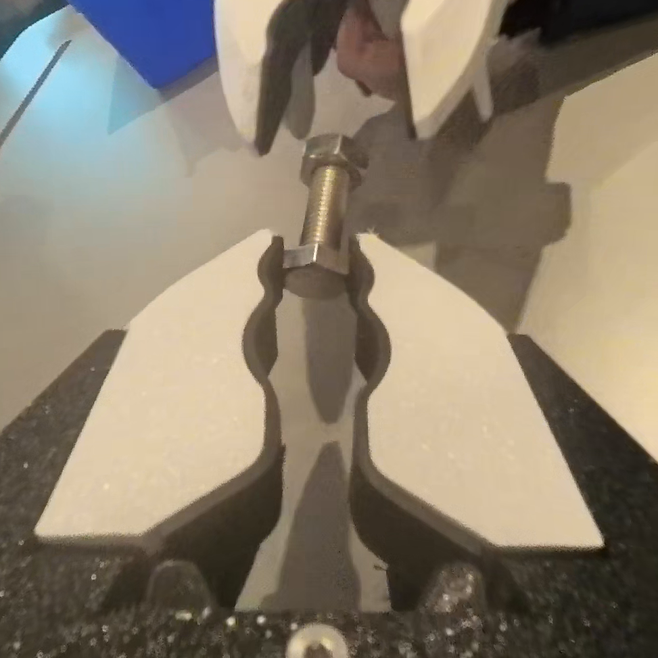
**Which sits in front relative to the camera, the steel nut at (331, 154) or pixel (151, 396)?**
Pixel (151, 396).

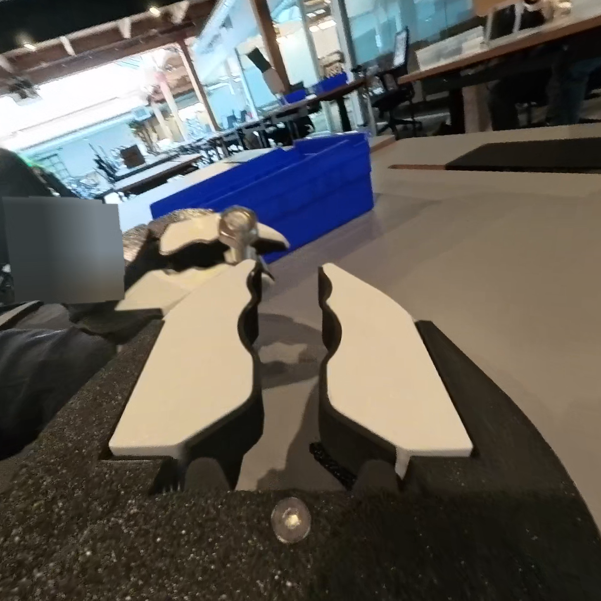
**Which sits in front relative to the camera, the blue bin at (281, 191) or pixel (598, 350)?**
Pixel (598, 350).

